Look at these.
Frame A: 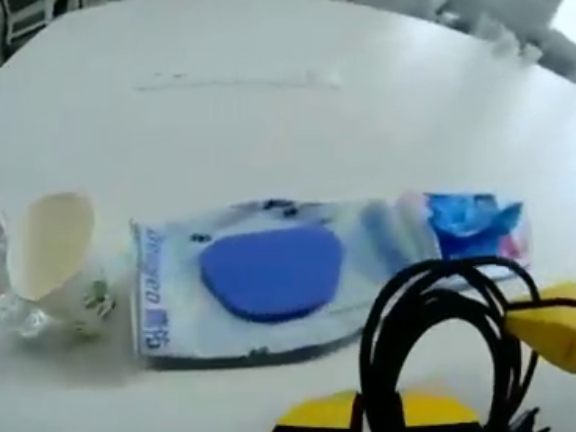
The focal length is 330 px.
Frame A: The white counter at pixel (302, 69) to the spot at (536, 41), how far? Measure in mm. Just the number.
2304

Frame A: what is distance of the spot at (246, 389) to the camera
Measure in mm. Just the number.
194

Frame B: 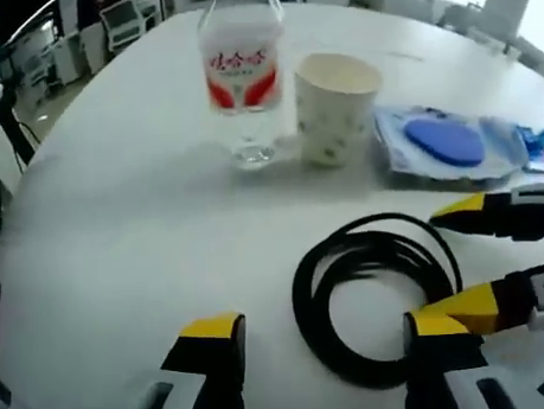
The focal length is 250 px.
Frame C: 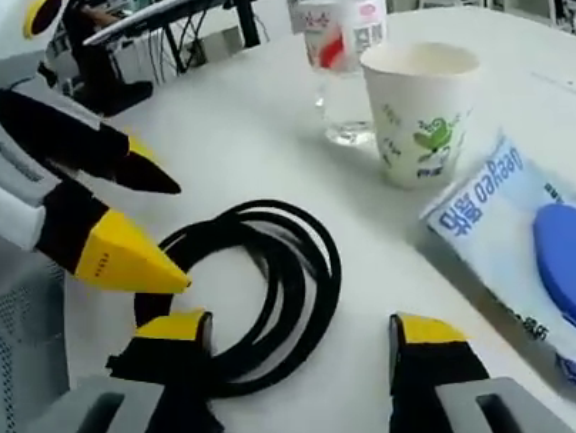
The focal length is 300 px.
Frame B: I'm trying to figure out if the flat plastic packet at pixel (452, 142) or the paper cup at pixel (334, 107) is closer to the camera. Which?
paper cup

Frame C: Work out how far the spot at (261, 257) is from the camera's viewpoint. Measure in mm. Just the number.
167

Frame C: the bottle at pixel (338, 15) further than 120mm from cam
yes

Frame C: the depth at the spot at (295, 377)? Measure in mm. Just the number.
117

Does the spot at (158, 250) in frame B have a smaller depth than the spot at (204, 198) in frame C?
yes

